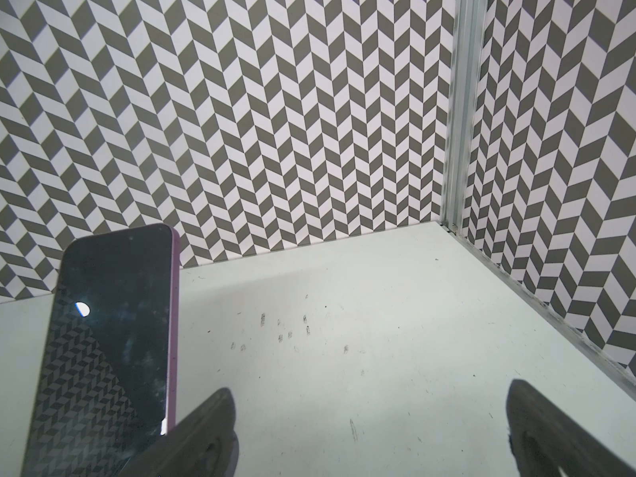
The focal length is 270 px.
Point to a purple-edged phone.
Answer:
(114, 330)

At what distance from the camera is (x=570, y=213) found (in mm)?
265

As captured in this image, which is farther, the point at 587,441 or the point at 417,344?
the point at 417,344

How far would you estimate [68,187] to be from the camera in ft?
1.438

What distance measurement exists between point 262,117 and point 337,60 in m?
0.134

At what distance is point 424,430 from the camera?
190 mm

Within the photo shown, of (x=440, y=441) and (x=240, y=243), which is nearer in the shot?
(x=440, y=441)

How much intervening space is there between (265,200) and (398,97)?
26.7cm

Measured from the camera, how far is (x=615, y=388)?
0.181 metres

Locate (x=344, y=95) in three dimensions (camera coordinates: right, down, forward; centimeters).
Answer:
(4.6, -20.4, 41.1)

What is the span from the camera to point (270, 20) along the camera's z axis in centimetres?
37.2

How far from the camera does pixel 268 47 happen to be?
38.4 cm

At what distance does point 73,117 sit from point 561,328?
65.8 centimetres

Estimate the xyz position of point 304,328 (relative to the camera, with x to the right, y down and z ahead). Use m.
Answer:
(-0.012, 0.099, 0.309)

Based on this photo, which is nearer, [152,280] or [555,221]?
[152,280]

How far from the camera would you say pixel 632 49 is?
194mm

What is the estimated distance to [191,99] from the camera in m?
0.404

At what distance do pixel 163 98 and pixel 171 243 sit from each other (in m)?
0.292
